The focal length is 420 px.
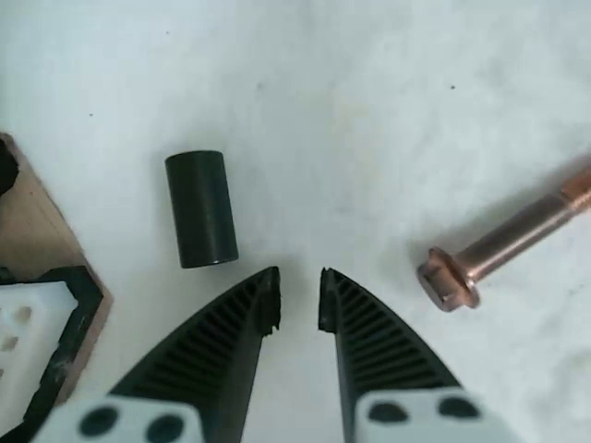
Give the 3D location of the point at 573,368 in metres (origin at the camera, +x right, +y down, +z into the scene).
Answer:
(0.091, 0.049, 0.140)

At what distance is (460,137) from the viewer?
143 mm

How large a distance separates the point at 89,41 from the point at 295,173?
0.084 metres

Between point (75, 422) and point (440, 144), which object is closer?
point (75, 422)

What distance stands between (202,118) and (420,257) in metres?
0.090

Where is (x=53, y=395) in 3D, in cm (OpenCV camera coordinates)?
(-8.5, 5.9, 14.1)

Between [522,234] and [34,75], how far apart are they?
173 mm

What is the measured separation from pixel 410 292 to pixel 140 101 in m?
0.115

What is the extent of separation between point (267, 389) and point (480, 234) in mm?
90

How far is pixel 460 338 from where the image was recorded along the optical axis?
0.466ft

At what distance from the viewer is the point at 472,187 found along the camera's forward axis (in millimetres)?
142

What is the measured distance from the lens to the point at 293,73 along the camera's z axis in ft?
0.474

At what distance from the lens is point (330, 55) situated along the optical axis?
144mm

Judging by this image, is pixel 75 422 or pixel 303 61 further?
pixel 303 61

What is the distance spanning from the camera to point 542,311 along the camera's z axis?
14.1 cm

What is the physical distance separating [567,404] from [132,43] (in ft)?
0.631

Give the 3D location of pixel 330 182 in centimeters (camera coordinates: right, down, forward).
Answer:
(0.9, -1.4, 14.5)

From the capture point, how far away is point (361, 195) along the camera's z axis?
0.144 m

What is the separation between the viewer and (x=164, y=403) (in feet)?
0.258

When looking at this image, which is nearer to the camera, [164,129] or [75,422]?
[75,422]

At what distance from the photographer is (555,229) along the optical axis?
135 mm
